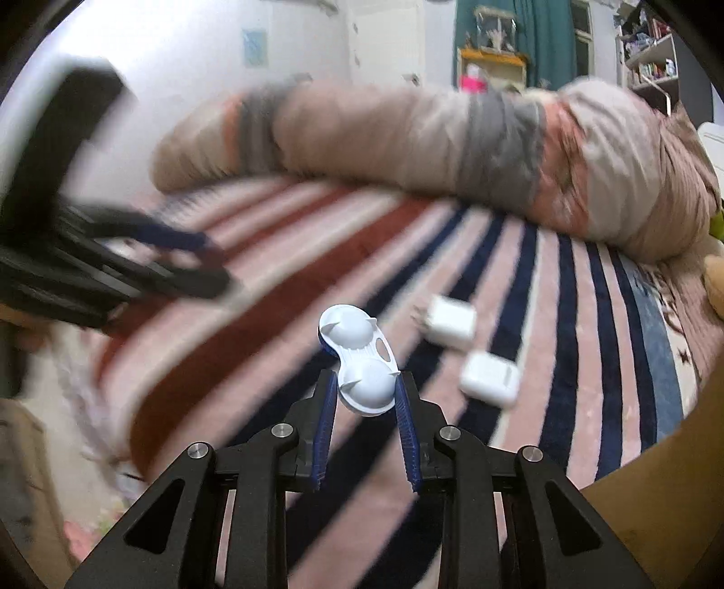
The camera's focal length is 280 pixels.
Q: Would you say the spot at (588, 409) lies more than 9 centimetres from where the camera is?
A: Yep
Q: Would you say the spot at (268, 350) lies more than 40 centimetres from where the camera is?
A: Nope
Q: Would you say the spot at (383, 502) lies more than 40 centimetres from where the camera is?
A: Nope
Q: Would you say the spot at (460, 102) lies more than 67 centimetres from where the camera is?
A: Nope
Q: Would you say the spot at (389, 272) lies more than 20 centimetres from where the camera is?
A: Yep
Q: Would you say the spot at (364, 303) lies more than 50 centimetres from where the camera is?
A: Nope
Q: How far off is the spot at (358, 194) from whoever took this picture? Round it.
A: 55 centimetres, roughly.
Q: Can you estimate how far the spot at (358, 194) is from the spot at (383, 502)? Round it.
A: They're about 54 centimetres apart.
